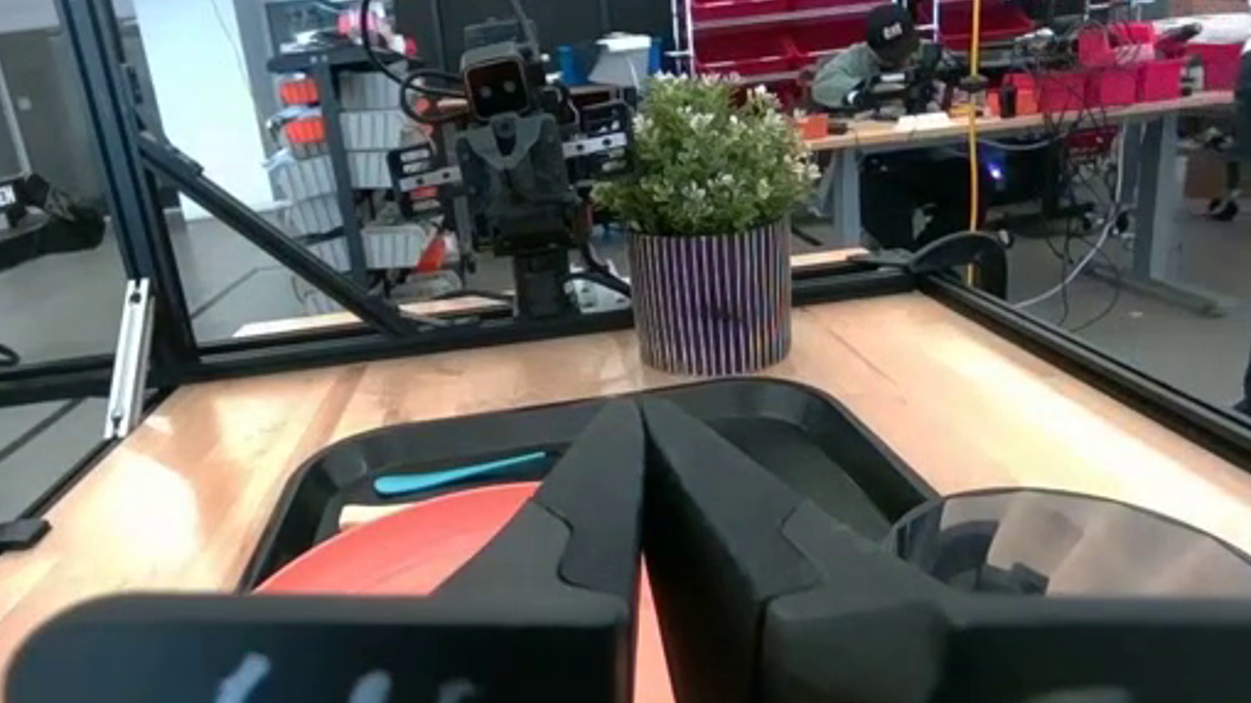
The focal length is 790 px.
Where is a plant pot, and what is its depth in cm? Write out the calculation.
Location: (713, 278)
Opposite edges: (635, 309), (789, 293)
Size in pixels = √((789 − 635)² + (309 − 293)²) = 155 px
Physical size ≈ 11.9 cm
Depth = focal length × physical size / size in pixels = 790 × 11.9 / 155 = 60.7 cm
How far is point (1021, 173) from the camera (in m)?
3.291
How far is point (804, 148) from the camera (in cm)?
60.1
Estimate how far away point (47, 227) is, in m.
0.866
